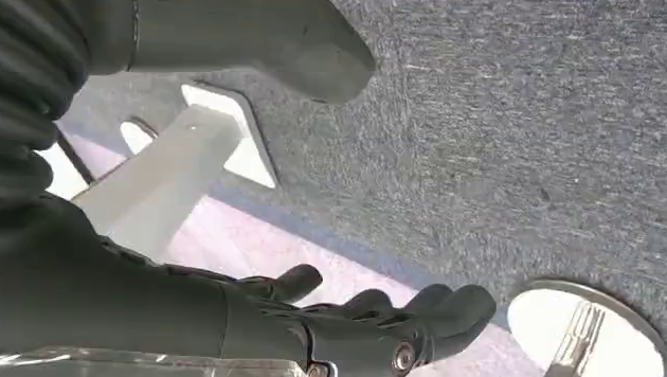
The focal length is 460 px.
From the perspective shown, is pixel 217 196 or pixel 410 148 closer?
pixel 410 148

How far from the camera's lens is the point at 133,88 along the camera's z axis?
1.684 meters

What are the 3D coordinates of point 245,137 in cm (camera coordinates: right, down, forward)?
(-24.7, -14.7, 132.1)

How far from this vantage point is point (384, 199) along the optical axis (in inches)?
44.05

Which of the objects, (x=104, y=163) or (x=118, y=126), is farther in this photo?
(x=104, y=163)

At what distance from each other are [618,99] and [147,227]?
106.3 cm

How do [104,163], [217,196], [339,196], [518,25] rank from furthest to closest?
[104,163]
[217,196]
[339,196]
[518,25]

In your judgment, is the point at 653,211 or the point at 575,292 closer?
the point at 653,211

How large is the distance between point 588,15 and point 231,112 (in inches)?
37.06

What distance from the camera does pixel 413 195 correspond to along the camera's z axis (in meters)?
1.045

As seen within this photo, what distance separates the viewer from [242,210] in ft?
5.598

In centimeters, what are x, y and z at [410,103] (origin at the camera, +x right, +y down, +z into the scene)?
(14.9, -16.5, 87.2)

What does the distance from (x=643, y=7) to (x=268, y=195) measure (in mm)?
1160

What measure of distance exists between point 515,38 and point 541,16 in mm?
53

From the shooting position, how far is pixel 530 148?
766 millimetres

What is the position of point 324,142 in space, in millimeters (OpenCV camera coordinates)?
(-19, -113, 1125)

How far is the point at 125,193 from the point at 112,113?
98.0 centimetres

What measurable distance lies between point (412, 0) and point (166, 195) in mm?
801

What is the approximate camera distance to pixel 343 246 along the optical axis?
1.407 m

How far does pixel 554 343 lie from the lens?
1033 millimetres

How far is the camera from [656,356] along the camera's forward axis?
0.857 metres

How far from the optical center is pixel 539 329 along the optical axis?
103.8 cm

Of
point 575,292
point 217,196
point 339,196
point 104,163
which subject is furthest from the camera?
point 104,163
